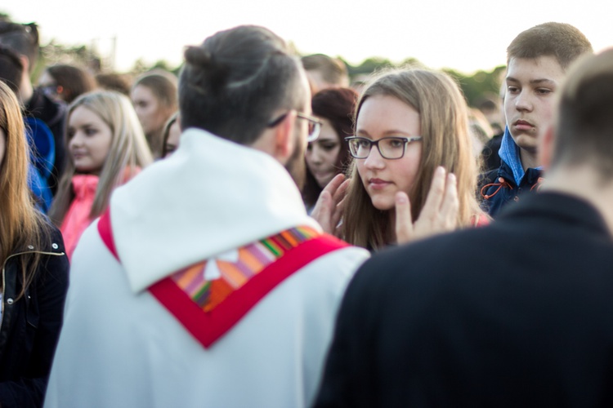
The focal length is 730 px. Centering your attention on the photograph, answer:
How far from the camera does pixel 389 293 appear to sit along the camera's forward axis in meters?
1.44

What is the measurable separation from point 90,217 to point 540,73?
294 centimetres

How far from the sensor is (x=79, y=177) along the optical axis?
5.02 meters

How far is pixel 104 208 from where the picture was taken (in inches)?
189

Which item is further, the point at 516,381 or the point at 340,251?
the point at 340,251

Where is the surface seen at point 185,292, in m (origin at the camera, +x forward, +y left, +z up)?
(1.79, 0.30, -0.22)

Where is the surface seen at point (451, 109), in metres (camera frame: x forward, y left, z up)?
(3.02, -0.60, 0.39)

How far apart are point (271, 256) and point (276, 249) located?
2 cm

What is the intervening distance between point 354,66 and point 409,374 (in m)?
25.3

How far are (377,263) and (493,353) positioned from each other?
30 centimetres

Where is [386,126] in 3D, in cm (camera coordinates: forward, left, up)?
(295, -32, 32)

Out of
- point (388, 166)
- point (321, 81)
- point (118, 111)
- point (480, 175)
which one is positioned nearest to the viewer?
point (388, 166)

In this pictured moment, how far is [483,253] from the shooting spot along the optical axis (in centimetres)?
138

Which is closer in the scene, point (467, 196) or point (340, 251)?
point (340, 251)

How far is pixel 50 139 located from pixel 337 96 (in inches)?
91.7

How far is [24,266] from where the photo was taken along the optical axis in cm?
281

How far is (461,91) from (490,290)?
2.14 metres

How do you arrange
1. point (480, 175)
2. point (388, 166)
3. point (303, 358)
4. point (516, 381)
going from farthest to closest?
point (480, 175), point (388, 166), point (303, 358), point (516, 381)

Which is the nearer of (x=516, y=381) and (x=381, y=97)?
(x=516, y=381)

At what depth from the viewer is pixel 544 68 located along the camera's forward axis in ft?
11.8

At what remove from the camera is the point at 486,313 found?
4.43 feet

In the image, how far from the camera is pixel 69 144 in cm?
527

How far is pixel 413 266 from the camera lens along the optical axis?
1430 millimetres
